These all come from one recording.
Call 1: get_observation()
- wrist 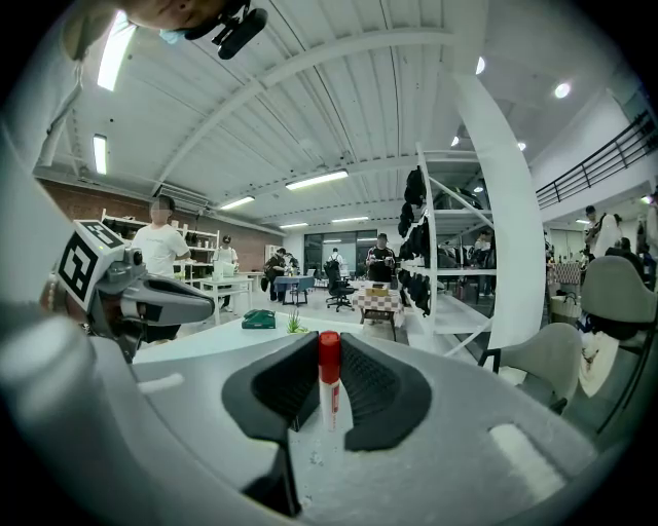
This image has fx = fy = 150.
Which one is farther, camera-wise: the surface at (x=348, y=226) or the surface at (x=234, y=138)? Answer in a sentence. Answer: Between the surface at (x=234, y=138) and the surface at (x=348, y=226), the one that lies farther from the camera is the surface at (x=348, y=226).
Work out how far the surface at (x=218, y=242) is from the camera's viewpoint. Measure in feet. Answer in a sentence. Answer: The camera sees the surface at (x=218, y=242) at a depth of 12.7 feet.
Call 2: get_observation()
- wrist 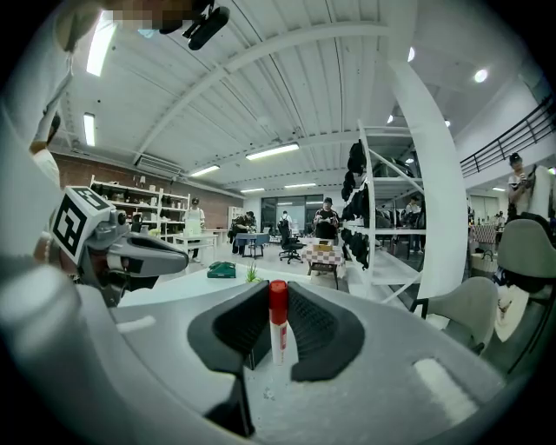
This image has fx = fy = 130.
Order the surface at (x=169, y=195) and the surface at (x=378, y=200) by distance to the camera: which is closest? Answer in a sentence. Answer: Depth-wise, of the surface at (x=169, y=195) and the surface at (x=378, y=200), the nearer is the surface at (x=378, y=200).
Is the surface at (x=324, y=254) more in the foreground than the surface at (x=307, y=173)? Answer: Yep
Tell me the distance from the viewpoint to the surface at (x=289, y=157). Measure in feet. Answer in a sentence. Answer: The distance between the lens and the surface at (x=289, y=157) is 10.9 feet.
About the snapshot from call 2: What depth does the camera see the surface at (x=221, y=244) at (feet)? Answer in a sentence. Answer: In camera coordinates, the surface at (x=221, y=244) has a depth of 16.7 feet.
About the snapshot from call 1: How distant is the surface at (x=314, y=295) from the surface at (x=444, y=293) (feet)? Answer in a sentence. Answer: Measured point to point, the surface at (x=444, y=293) and the surface at (x=314, y=295) are 12.3 feet apart.
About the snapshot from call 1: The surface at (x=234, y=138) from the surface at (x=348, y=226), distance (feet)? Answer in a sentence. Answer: Between the surface at (x=234, y=138) and the surface at (x=348, y=226), the distance is 12.4 feet.
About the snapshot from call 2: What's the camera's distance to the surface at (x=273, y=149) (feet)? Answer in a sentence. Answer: The distance between the lens and the surface at (x=273, y=149) is 7.7 feet.
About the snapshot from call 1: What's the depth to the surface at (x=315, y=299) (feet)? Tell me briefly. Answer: The surface at (x=315, y=299) is at a depth of 14.2 feet.
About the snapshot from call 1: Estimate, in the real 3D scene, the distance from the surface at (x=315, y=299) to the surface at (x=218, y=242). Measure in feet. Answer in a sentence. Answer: Measured in 3D, the distance from the surface at (x=315, y=299) to the surface at (x=218, y=242) is 10.6 feet.
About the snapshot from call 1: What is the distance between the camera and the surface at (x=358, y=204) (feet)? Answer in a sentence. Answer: The estimated depth of the surface at (x=358, y=204) from the camera is 14.2 feet.
